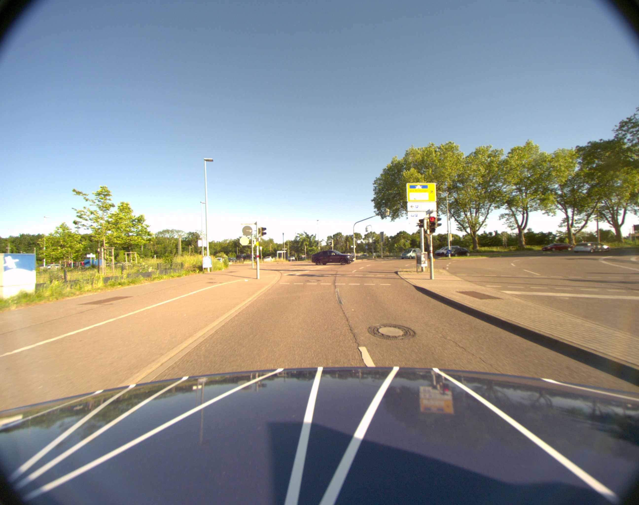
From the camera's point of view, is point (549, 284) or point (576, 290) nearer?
point (576, 290)

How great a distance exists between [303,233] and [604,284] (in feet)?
155

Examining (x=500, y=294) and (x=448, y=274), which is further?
(x=448, y=274)

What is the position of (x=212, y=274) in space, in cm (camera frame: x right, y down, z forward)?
(-788, 140, 1633)

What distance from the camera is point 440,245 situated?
2021 inches

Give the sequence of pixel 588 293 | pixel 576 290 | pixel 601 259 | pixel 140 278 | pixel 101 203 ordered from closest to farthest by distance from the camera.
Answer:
pixel 588 293
pixel 576 290
pixel 140 278
pixel 101 203
pixel 601 259

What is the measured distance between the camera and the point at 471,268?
55.2ft

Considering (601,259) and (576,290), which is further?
(601,259)

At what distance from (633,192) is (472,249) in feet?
108

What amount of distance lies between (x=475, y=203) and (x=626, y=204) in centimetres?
3166

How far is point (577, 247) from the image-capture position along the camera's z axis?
1202 inches

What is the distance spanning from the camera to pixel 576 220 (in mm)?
50349

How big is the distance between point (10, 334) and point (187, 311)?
3.12 metres

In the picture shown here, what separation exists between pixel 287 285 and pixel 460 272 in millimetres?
11067

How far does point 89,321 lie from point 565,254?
43.5 metres

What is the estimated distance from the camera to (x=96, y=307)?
21.7 feet

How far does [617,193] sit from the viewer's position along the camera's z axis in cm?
4293

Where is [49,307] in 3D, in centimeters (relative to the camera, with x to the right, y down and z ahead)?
(-816, 157, 676)

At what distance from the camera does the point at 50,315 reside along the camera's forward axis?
5.93 m

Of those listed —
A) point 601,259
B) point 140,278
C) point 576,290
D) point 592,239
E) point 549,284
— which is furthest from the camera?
point 592,239

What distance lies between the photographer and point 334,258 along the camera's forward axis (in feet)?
81.7

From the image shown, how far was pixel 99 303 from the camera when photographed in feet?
23.7

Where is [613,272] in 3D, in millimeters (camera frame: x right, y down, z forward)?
(16432, 1000, 12586)
